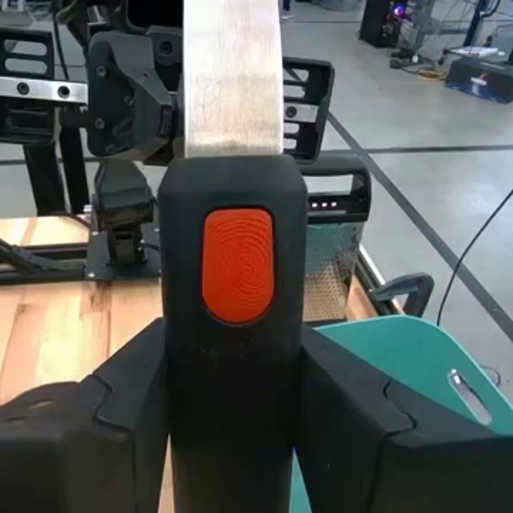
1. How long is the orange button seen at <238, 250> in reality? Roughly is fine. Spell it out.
two centimetres
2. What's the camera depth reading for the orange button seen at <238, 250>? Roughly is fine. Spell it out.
eight centimetres
